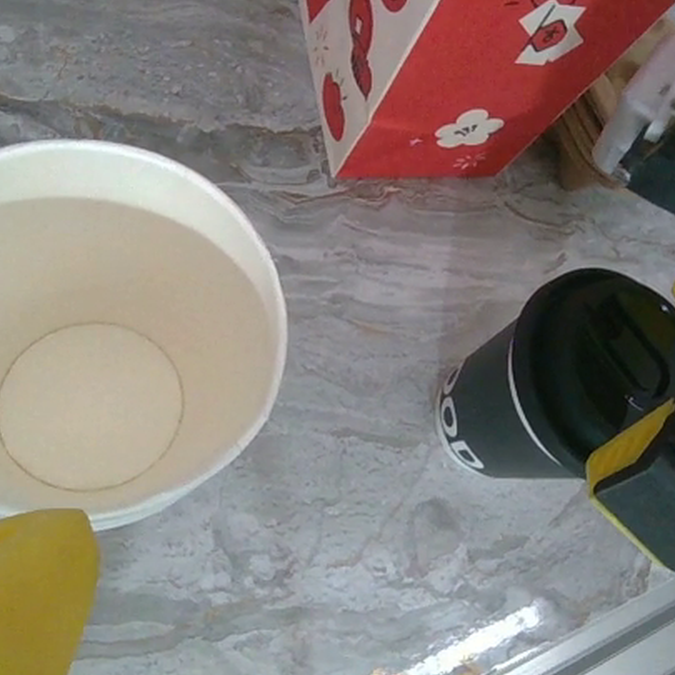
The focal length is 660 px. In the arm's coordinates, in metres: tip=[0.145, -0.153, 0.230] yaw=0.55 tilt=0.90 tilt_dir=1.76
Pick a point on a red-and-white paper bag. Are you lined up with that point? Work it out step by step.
Red-and-white paper bag: pixel (487, 17)
Going straight down, the gripper lands at: (215, 557)
Offset right in the image ~ 0.067 m
Offset up in the image ~ 0.204 m
Image right, in the arm's axes = (cos(yaw), sin(yaw)) = (cos(0.55), sin(0.55)) = (0.853, 0.523)
Image up, in the arm's axes = (-sin(yaw), cos(yaw)) = (-0.523, 0.853)
Move = offset right * image right + offset up * image up = 0.067 * (0.853, 0.523) + 0.204 * (-0.523, 0.853) = (-0.050, 0.209) m
Goal = tip + move = (0.145, -0.153) + (-0.050, 0.209) = (0.095, 0.056) m
Distance to move = sqrt((-0.050)**2 + 0.209**2) = 0.215 m
Lined up (within 0.02 m)? 0.215 >= 0.02, so no
